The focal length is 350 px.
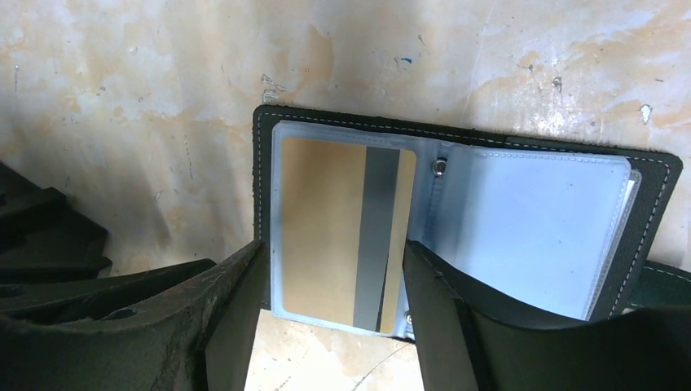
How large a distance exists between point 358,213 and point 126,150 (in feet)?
0.42

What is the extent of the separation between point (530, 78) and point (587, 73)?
0.058 ft

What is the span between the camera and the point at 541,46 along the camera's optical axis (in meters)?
0.12

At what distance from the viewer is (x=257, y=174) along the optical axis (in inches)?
6.39

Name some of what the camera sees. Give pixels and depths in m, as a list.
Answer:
- gold credit card (326,228): 0.151 m
- card holder (489,228): 0.135 m

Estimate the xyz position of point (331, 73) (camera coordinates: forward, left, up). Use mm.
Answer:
(141, 6, 50)

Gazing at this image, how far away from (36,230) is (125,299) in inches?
3.20

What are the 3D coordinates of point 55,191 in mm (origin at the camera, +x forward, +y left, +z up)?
(193, 161, 3)

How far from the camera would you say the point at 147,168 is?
0.592ft

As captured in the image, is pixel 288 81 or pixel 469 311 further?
pixel 288 81

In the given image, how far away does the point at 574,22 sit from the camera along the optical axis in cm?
11.5

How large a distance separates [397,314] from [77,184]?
0.619 feet

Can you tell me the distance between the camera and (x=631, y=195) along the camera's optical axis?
12.1 centimetres

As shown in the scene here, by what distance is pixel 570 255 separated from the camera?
5.12 inches

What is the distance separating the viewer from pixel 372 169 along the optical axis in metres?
0.14

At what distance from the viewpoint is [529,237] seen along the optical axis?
0.433 ft

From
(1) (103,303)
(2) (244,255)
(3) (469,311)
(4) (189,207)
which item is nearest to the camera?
(3) (469,311)
